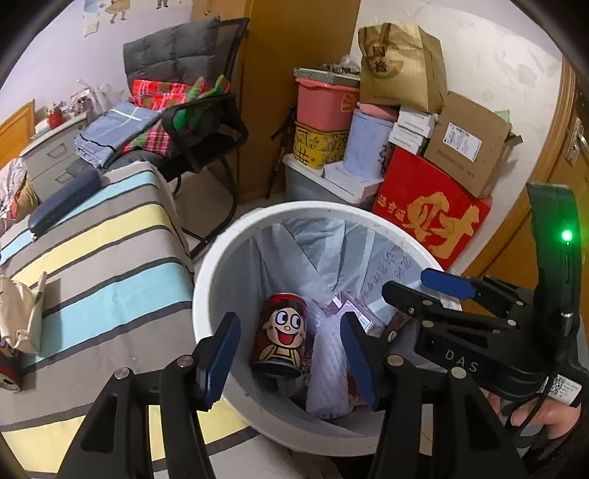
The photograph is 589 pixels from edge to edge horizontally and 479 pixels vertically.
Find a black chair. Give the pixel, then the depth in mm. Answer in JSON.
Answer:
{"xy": [199, 122], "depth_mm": 516}

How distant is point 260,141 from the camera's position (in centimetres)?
87.3

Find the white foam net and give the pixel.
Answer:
(328, 372)

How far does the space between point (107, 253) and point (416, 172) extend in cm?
81.8

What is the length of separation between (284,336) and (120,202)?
260mm

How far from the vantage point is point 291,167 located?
93.5 centimetres

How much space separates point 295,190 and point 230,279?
895 mm

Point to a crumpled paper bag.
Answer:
(18,317)

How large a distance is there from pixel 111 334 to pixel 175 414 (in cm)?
13.1

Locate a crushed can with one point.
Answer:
(9, 372)

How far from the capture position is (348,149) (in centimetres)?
80.7

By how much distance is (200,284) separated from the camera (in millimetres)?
155

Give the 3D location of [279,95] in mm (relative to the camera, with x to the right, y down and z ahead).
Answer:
(-49, -659, 747)

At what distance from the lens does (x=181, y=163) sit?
52.6cm

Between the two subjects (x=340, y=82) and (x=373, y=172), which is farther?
(x=373, y=172)

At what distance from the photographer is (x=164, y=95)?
50.4cm

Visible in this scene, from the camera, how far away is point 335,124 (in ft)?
2.498

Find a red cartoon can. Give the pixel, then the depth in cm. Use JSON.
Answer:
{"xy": [282, 332], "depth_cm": 21.1}

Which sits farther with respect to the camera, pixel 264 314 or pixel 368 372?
pixel 264 314

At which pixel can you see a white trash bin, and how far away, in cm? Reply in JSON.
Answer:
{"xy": [206, 280], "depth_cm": 15.7}

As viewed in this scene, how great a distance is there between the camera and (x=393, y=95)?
53.1cm

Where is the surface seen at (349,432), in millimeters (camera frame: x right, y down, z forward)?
(38, 116, 114)

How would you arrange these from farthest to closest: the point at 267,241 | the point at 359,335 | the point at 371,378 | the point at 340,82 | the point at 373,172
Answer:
the point at 373,172
the point at 340,82
the point at 267,241
the point at 359,335
the point at 371,378
